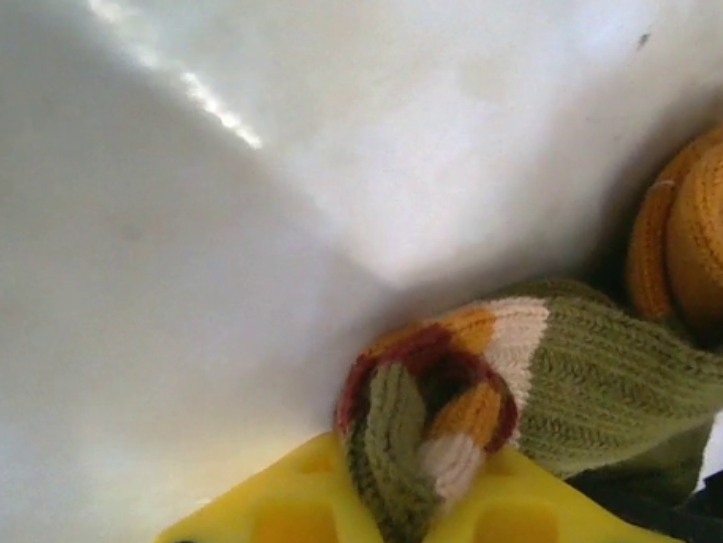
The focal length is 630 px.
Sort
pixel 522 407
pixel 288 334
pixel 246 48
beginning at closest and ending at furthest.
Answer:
pixel 246 48 < pixel 288 334 < pixel 522 407

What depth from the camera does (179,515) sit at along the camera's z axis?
0.084 meters

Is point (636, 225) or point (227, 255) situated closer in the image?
point (227, 255)

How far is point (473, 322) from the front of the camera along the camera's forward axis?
0.084 m

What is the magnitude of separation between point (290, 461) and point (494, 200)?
4.5 centimetres

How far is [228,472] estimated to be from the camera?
84 millimetres

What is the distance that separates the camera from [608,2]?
0.071 metres

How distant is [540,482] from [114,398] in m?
0.051

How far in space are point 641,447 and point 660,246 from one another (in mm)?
34

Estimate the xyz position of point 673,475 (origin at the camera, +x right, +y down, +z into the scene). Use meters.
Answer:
(0.066, 0.043, 0.129)

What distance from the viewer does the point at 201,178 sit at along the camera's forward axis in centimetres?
5.4

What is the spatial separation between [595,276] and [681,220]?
2.5cm

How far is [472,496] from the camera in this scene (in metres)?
0.075

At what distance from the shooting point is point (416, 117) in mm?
65

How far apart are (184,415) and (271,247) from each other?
2.3cm

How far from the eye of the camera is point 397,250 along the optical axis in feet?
0.253

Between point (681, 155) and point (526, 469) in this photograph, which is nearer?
point (526, 469)

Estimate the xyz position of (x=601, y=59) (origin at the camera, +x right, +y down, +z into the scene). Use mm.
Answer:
(31, -27, 78)

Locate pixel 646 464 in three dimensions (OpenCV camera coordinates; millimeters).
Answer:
(58, 40, 125)

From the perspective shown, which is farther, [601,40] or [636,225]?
[636,225]

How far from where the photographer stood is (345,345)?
0.083m

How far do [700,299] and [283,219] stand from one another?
0.245ft

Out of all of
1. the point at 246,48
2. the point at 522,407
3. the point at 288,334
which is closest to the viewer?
the point at 246,48
